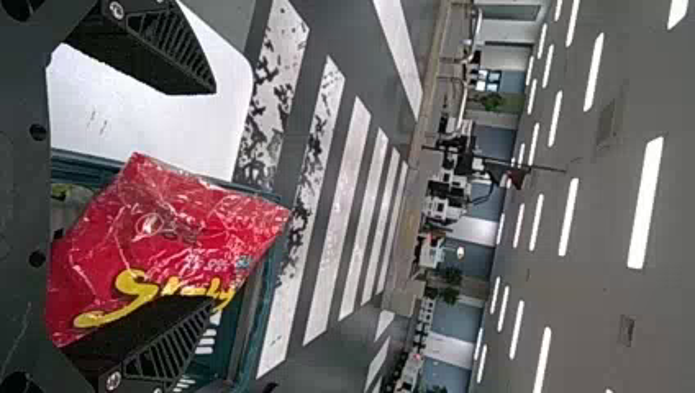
between the spot at (538, 72) and the spot at (407, 67) which is further from camera
Return JSON.
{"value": "spot at (538, 72)"}
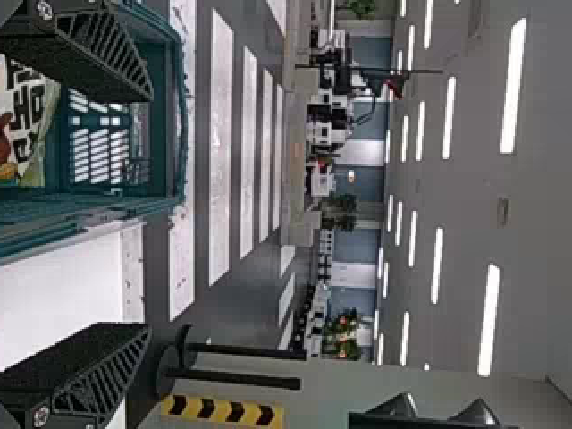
between the spot at (422, 202) and the spot at (193, 315) which is further from camera
Return JSON.
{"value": "spot at (422, 202)"}
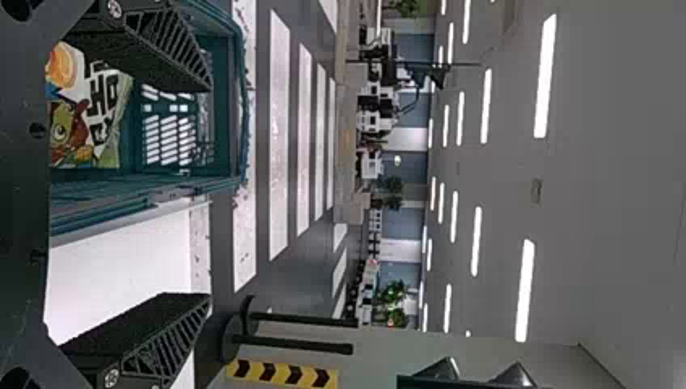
between the spot at (345, 159) and the spot at (258, 54) which is further from camera
Return JSON.
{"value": "spot at (345, 159)"}
